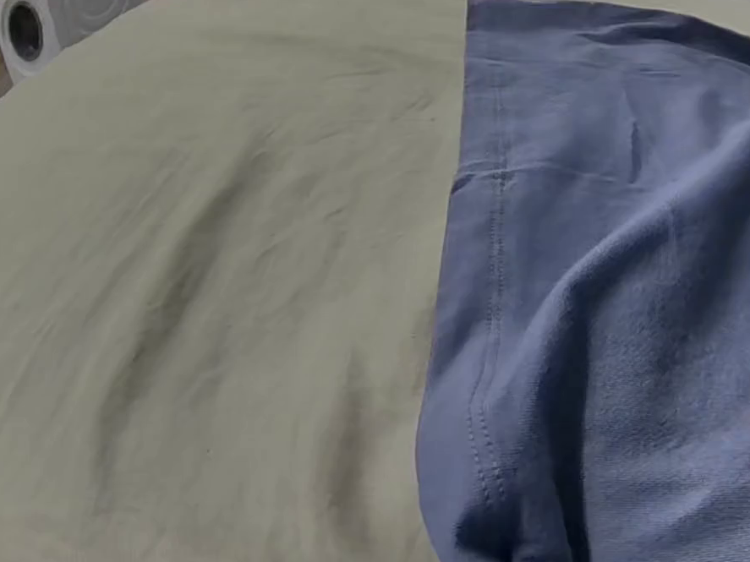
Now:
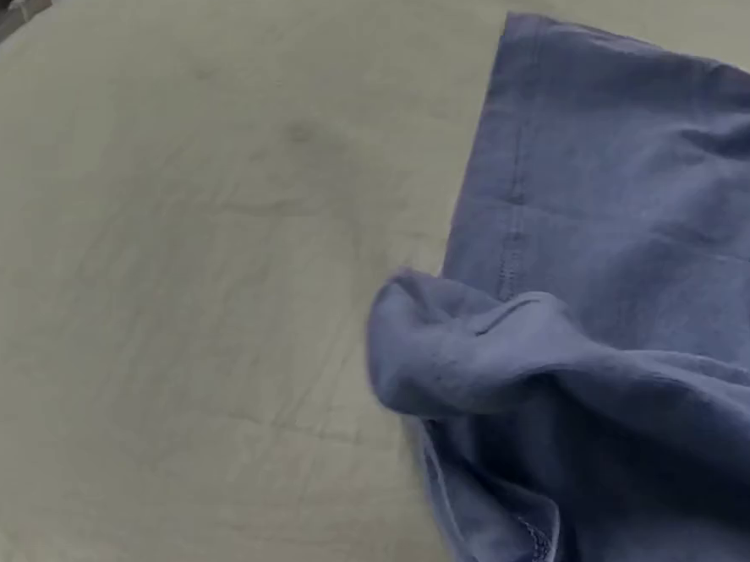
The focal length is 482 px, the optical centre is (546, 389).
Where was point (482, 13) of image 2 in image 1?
[460, 2]
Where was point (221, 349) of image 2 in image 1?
[375, 107]
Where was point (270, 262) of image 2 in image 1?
[390, 84]
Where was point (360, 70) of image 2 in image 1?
[399, 28]
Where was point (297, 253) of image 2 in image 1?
[404, 81]
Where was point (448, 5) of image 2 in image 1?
[436, 0]
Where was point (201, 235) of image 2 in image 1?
[341, 82]
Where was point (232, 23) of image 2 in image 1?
[284, 19]
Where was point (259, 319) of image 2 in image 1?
[393, 98]
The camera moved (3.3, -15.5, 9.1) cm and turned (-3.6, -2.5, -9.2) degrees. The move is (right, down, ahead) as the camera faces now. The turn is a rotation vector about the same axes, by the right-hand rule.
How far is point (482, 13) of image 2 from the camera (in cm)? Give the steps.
In image 1: (460, 2)
Lens distortion: too large to triangulate
Depth by eye ~ 22.8 cm
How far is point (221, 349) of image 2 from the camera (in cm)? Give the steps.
In image 1: (375, 107)
Lens distortion: too large to triangulate
Depth by eye ~ 10.8 cm
